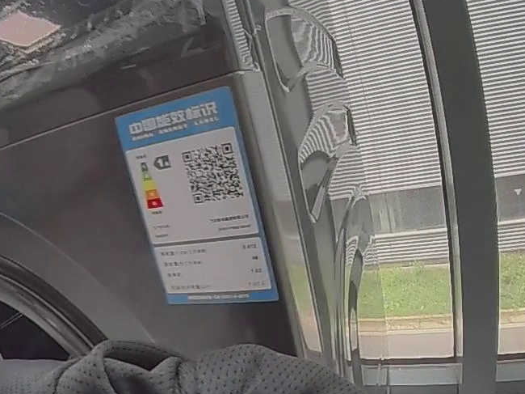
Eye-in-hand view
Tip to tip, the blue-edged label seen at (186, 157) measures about 11 cm.
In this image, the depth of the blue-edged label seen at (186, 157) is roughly 21 cm.
